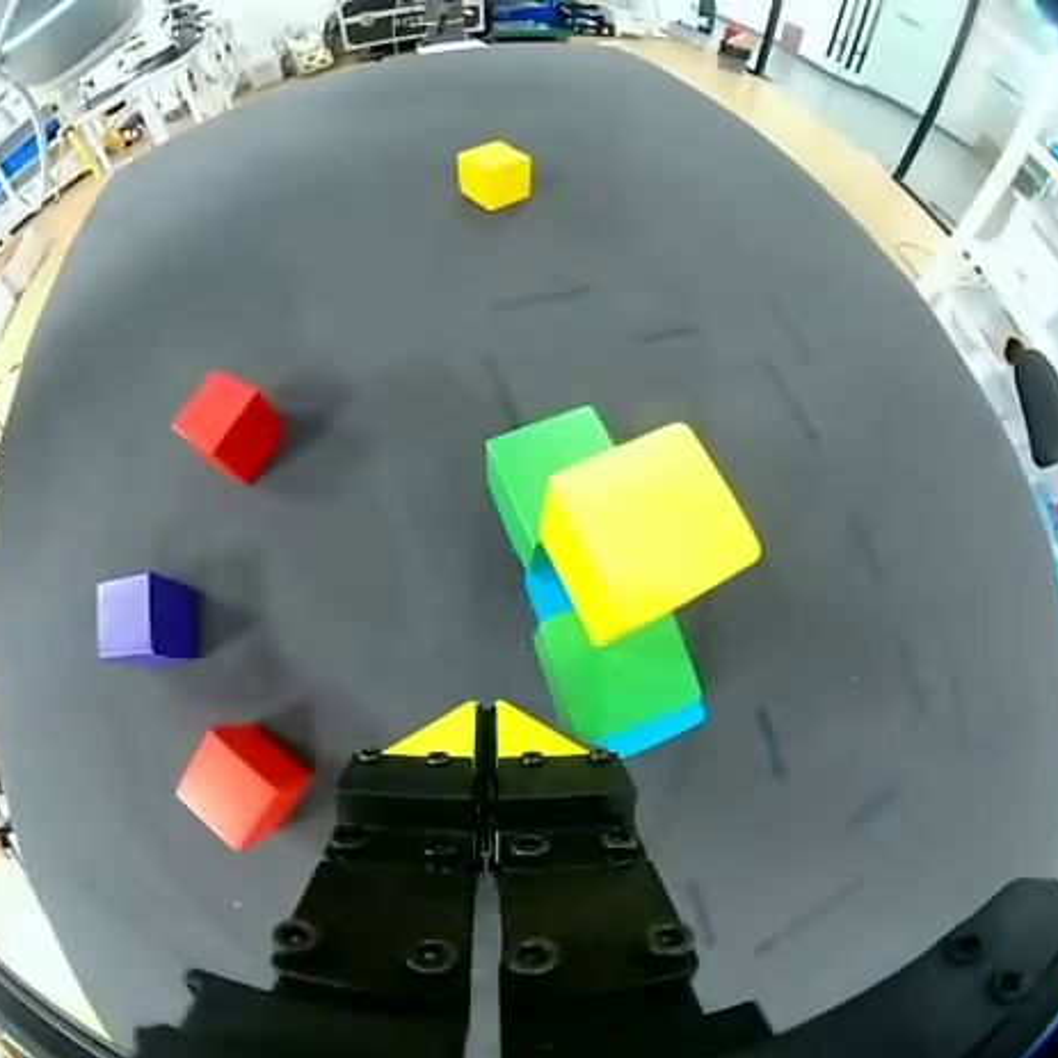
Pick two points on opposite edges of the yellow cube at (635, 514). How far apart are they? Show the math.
Actual size ≈ 2.9 cm
Edges: (605, 454), (680, 603)
Size in pixels = √((680 − 605)² + (603 − 454)²) = 167 px
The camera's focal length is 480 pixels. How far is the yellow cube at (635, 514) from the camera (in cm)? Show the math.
Distance = focal length × actual size / size in pixels = 480 × 2.9 / 167 = 8.3 cm
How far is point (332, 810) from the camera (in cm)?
14.1
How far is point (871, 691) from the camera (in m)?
0.150
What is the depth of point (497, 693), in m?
0.155
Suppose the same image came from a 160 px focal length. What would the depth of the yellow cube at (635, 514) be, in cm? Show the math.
Distance = focal length × actual size / size in pixels = 160 × 2.9 / 167 = 2.8 cm
